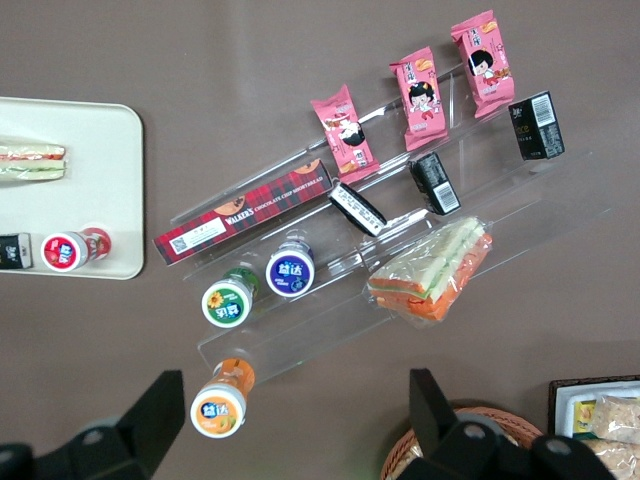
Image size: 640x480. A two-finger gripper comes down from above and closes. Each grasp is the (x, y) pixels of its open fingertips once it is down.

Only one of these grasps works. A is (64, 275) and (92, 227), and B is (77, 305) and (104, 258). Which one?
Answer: A

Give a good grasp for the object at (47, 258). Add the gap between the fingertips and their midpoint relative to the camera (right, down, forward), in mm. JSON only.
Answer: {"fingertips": [[65, 223], [84, 273]], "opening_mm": 75, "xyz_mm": [-357, 11, 546]}

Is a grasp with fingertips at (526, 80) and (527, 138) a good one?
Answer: No

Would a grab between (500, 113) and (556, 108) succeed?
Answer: Yes

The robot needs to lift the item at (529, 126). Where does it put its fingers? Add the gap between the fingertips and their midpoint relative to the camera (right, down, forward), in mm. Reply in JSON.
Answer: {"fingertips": [[500, 122], [564, 127]], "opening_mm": 80, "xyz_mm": [253, -141, 464]}

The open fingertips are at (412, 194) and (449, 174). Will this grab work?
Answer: Yes

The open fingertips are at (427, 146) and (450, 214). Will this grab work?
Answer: No

